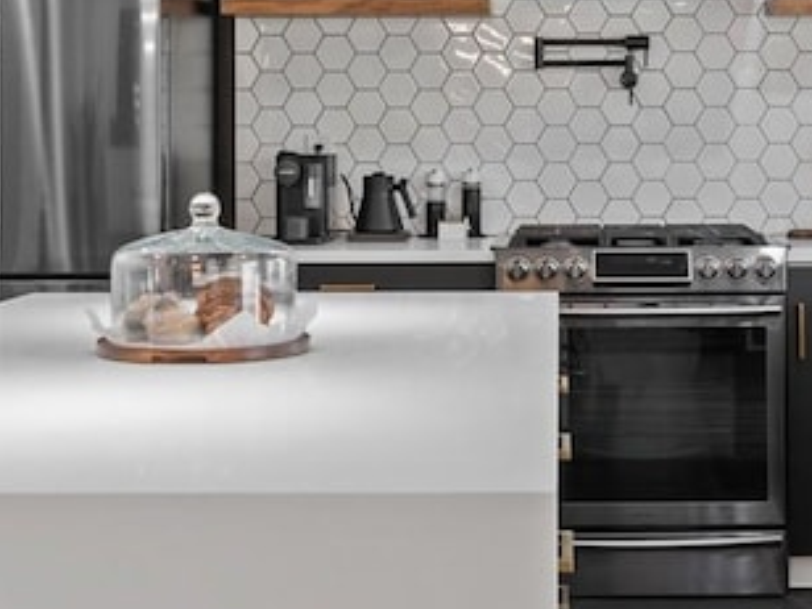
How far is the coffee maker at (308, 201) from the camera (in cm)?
446.5
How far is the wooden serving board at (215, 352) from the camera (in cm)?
214.2
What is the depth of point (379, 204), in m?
4.566
